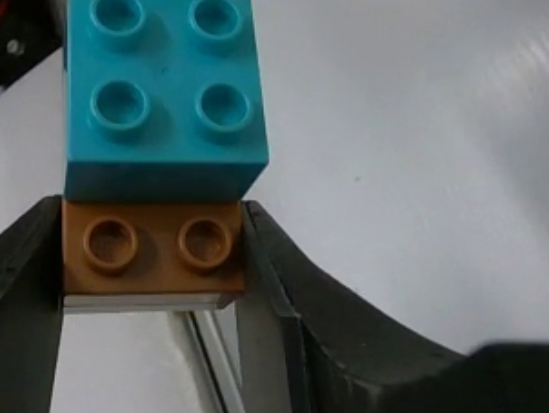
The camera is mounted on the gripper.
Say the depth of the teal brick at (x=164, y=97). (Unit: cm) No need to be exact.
Approximately 11 cm.

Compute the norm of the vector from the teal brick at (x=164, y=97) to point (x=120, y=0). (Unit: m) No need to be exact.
Approximately 0.02 m.

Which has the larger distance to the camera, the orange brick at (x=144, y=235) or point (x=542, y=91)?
Point (x=542, y=91).

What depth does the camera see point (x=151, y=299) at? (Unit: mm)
Approximately 124 mm.

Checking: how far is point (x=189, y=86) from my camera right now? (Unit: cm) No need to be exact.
Approximately 11 cm.

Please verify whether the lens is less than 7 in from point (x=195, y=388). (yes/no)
No.

